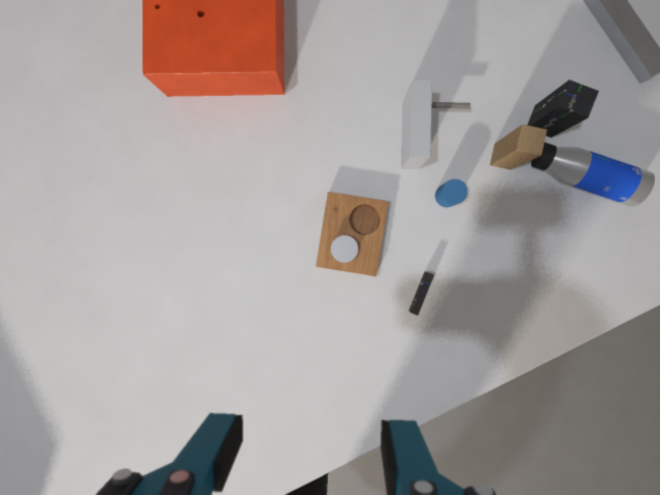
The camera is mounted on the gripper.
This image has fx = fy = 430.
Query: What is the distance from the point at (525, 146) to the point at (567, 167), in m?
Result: 0.078 meters
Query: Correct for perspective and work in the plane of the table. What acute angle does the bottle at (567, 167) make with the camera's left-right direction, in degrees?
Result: 19°
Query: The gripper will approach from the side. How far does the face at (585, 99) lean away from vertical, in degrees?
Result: 90°
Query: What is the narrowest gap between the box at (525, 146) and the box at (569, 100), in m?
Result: 0.027 meters
